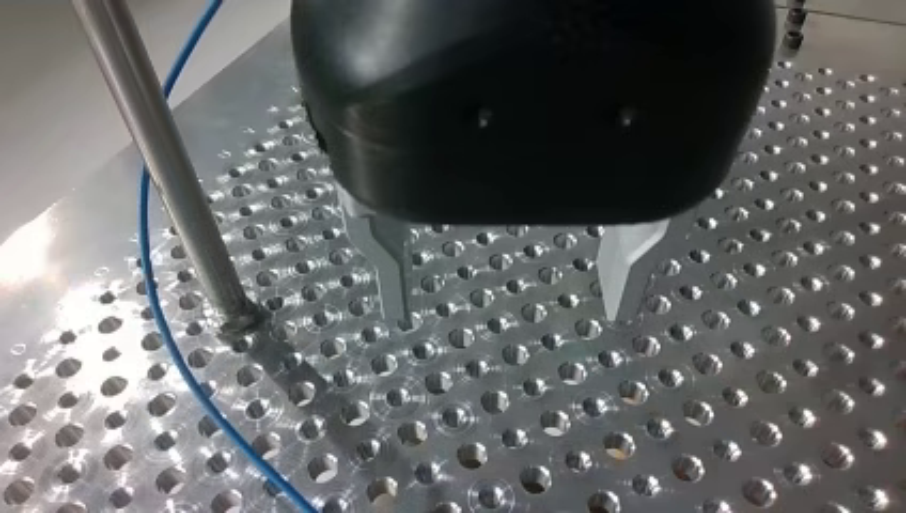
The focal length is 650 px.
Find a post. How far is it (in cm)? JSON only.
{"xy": [107, 24], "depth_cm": 15.2}
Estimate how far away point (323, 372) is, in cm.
21.9
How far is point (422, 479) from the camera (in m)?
0.193
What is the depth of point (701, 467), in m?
0.192
